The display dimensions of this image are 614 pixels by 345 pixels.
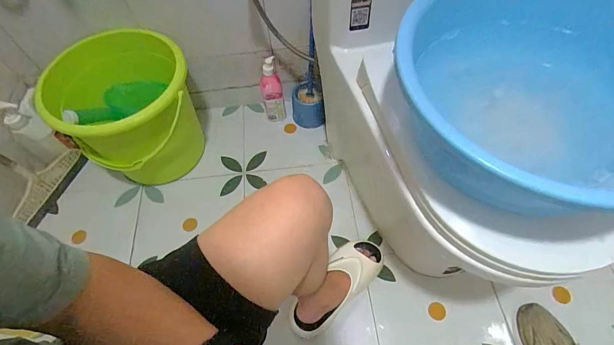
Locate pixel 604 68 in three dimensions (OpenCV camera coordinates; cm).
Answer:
(40.8, -14.1, 46.1)

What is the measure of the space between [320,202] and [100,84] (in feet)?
2.73

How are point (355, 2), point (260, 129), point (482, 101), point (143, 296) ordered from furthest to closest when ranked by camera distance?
point (260, 129)
point (355, 2)
point (482, 101)
point (143, 296)

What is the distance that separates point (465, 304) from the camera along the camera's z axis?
2.494 feet

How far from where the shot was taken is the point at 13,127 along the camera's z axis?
886mm

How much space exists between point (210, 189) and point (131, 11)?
49.1cm

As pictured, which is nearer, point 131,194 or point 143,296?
point 143,296

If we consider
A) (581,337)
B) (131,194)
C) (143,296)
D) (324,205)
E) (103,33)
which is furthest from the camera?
(131,194)

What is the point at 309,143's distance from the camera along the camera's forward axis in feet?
3.46

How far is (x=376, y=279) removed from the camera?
0.82 meters

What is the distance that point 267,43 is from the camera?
952mm

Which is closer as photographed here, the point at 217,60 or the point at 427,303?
the point at 427,303

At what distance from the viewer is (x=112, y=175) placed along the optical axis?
3.208 feet

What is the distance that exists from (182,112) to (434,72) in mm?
576

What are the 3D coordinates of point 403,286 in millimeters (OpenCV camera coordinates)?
(236, 278, 807)

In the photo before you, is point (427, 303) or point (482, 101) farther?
point (427, 303)

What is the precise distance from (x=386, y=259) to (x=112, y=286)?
2.165 feet

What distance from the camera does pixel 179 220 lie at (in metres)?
1.02

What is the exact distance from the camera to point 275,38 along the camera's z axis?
3.062ft

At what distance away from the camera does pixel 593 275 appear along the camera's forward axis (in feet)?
2.47

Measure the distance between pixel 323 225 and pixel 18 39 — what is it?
0.89m

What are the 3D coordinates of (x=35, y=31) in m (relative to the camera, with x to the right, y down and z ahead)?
(-0.640, -0.331, 0.829)

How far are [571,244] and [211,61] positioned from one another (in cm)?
97.5
